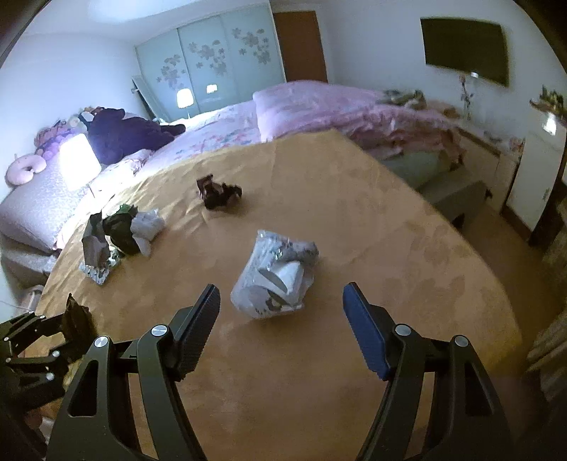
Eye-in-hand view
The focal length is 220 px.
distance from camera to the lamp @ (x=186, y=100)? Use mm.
about 1814 mm
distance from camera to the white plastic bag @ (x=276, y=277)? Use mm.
about 134 mm
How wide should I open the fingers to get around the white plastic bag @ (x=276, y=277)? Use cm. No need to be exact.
about 5 cm
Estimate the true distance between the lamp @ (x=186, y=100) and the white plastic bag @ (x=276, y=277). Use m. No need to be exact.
about 2.41 m
